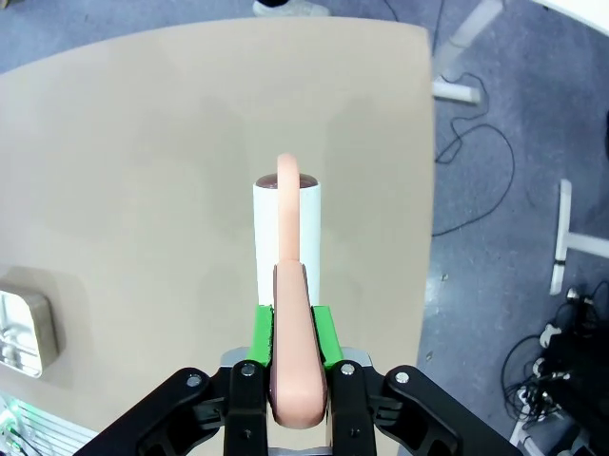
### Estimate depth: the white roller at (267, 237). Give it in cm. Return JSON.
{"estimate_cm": 20.3}

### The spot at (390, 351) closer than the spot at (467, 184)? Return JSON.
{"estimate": true}

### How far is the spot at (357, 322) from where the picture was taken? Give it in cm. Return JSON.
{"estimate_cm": 39.0}

